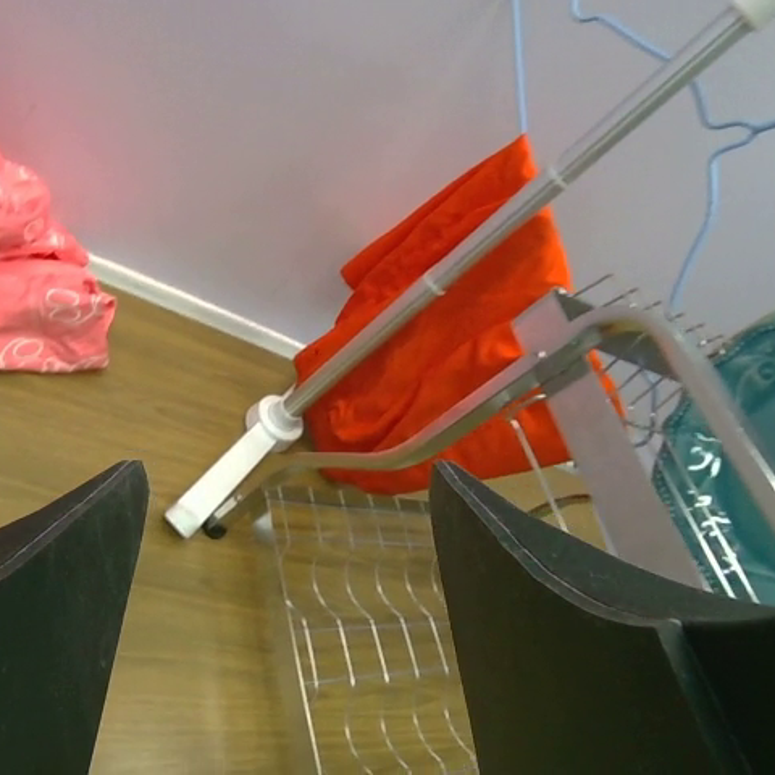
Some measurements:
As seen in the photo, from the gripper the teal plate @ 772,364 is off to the right.
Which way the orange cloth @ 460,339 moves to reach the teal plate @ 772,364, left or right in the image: right.
